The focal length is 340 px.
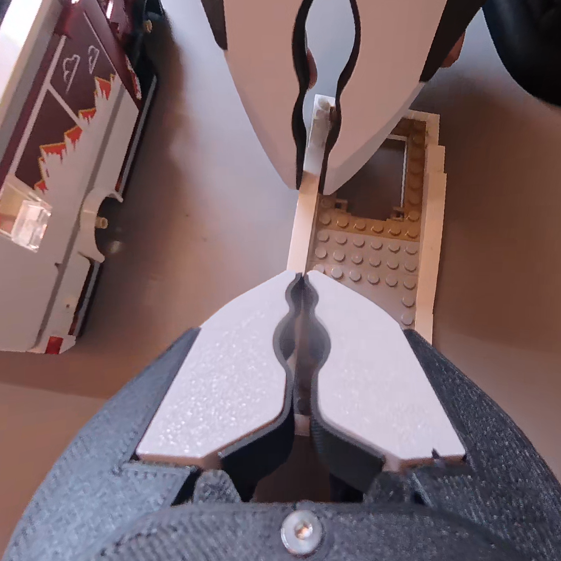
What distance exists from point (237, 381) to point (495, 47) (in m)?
0.229

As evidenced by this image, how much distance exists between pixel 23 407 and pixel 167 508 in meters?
0.121

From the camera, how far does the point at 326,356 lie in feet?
0.287

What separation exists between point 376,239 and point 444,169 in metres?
0.056

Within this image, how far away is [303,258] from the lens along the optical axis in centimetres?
15.0

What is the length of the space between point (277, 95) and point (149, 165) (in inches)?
3.15

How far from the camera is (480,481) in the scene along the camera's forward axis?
0.056 metres

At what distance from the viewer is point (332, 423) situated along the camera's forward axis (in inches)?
2.67

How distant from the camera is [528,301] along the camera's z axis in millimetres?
151

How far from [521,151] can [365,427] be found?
0.179 metres

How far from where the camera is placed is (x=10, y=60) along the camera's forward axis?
0.103 meters

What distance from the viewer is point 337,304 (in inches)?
4.12

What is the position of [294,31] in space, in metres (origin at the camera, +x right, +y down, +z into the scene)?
(0.005, -0.075, 0.108)

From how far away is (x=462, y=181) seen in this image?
0.168m

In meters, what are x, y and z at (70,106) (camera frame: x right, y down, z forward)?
(-0.070, -0.058, 0.125)

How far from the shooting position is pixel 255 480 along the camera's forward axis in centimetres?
7.2

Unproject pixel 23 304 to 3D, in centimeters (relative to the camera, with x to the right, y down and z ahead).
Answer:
(-8.2, 0.9, 11.7)
